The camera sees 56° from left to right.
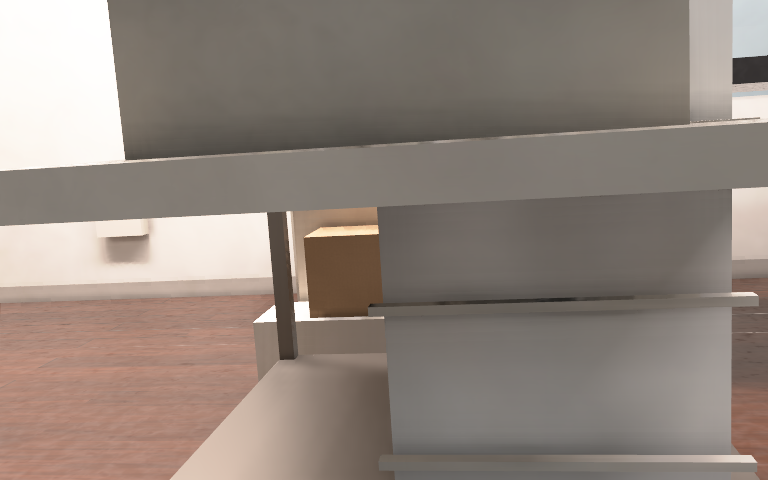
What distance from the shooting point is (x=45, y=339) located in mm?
3112

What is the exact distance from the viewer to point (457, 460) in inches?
35.33

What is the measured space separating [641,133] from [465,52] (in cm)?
27.0

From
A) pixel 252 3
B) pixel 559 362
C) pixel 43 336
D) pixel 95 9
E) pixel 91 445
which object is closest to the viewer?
pixel 252 3

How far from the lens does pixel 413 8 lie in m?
0.685

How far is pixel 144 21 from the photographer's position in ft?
2.376

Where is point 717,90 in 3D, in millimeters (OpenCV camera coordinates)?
(392, -176, 844)

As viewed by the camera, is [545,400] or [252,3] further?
[545,400]

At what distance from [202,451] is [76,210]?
80.5 centimetres

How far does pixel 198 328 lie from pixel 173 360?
46.2 cm

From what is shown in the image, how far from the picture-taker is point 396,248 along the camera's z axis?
0.926 m

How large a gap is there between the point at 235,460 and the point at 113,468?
76.9cm

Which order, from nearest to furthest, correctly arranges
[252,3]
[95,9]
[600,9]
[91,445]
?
[600,9] → [252,3] → [91,445] → [95,9]

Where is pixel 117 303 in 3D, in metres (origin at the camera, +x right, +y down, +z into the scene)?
(-1.400, 0.334, 3.773)

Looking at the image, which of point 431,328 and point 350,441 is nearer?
point 431,328

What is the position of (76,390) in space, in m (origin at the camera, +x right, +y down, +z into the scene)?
(-1.027, 0.503, 2.400)

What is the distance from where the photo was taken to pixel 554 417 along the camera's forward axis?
93.0 cm

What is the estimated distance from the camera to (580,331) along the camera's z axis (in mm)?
908

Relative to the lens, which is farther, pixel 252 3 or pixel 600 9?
pixel 252 3

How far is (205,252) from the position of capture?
3779 mm

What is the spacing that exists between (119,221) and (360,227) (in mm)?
2140

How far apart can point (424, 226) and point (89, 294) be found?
3.427 m

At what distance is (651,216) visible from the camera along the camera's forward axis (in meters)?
0.876
